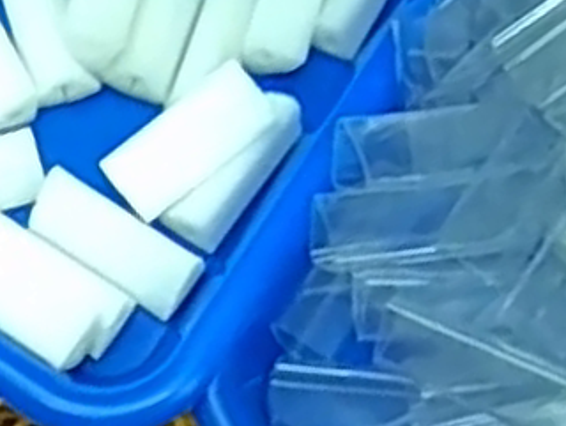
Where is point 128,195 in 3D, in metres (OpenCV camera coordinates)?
(-0.040, -0.005, 0.310)

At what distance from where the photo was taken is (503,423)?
11.59 inches

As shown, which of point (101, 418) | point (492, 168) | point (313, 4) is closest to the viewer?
point (101, 418)

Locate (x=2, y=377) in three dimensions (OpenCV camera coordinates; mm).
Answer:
(-66, 39, 279)

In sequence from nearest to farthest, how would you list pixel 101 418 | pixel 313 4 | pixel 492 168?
pixel 101 418, pixel 492 168, pixel 313 4

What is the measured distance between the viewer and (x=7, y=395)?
0.278 meters

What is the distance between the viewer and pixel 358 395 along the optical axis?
297 mm

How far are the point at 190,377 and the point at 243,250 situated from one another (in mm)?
37

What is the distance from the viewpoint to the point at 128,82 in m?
0.330

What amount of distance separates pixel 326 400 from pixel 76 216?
78mm

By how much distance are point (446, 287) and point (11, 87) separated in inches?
5.01

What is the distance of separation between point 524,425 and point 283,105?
10.2 centimetres

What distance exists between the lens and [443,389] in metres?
0.295

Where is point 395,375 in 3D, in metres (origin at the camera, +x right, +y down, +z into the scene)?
(0.027, 0.040, 0.296)

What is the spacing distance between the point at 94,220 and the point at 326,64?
8.5cm

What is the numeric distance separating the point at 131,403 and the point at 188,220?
0.056 m

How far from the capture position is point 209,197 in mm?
315

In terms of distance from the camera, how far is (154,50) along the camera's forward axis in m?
0.330

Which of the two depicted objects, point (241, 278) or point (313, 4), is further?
point (313, 4)

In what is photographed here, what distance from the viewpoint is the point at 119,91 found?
1.090 ft

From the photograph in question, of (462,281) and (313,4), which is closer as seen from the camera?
(462,281)

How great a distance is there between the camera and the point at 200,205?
0.314 meters
